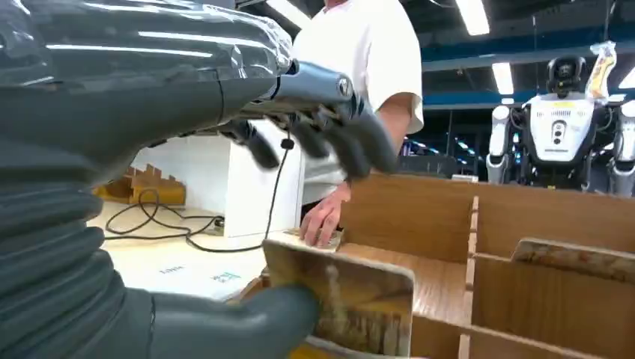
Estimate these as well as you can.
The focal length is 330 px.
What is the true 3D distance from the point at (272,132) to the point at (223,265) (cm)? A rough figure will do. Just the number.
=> 30
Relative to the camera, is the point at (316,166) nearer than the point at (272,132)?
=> No
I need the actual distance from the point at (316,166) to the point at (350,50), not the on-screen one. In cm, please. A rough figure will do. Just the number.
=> 30
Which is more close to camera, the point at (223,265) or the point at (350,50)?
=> point at (223,265)
